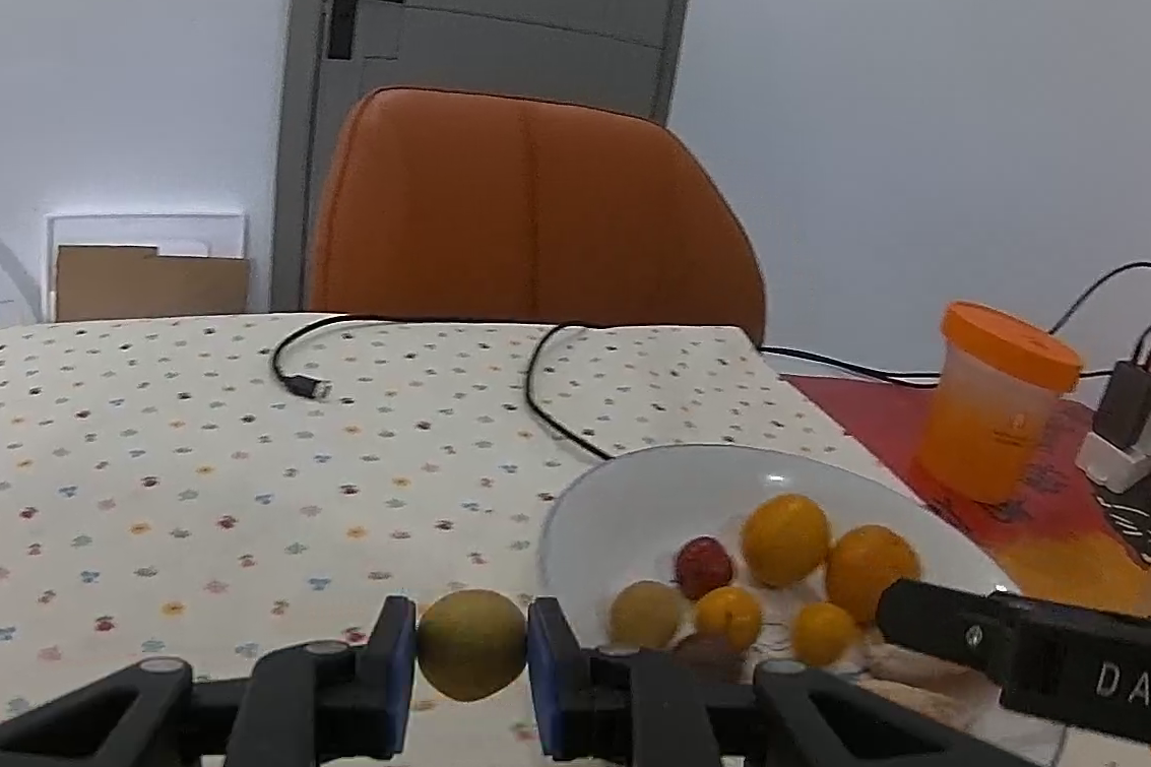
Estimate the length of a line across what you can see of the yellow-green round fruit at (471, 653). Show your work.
Physical size ≈ 2.2 cm
Edge pixels: (471, 589), (471, 700)
Size in pixels = 700 - 589 = 111 px
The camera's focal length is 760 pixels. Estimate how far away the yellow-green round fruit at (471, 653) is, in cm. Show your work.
Depth = focal length × physical size / size in pixels = 760 × 2.2 / 111 = 15.1 cm
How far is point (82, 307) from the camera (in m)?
1.490
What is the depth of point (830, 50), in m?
1.090
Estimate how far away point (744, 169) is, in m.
1.390
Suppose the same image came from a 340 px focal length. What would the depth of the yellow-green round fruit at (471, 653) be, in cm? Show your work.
Depth = focal length × physical size / size in pixels = 340 × 2.2 / 111 = 6.7 cm
